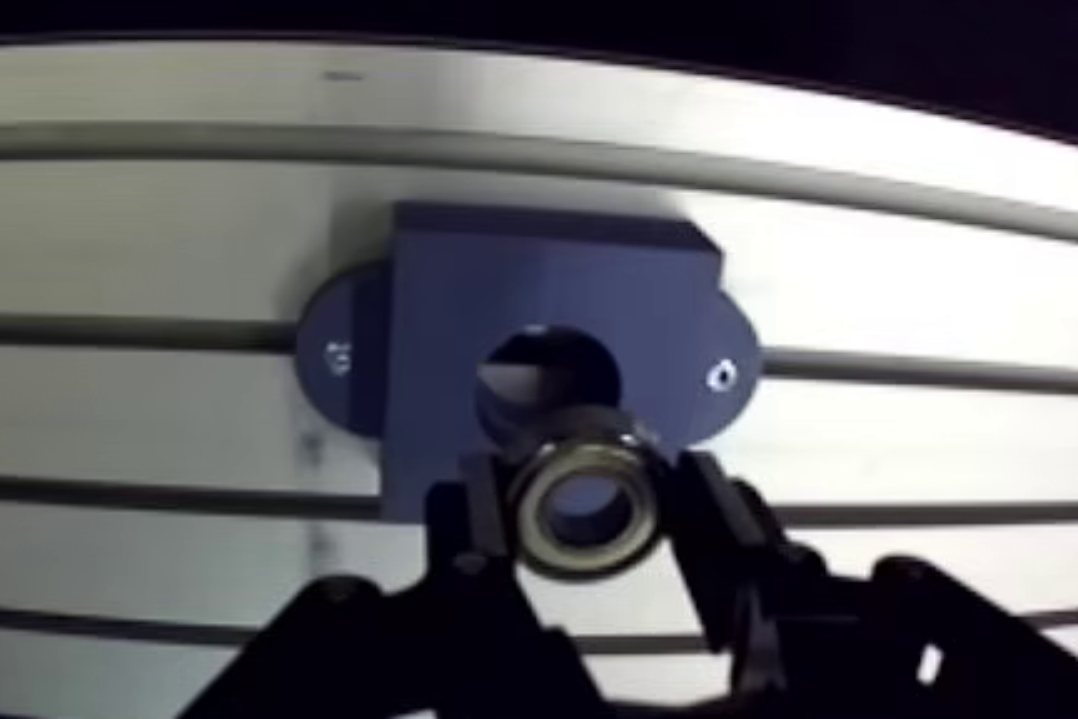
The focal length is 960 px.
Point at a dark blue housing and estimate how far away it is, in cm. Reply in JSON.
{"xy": [442, 318], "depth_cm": 21.2}
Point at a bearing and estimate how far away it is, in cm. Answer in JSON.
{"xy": [585, 503], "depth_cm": 18.2}
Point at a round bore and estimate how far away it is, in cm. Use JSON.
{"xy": [550, 373], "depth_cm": 23.8}
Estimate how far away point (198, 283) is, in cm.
23.3
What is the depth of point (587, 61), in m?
0.21
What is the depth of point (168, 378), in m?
0.24
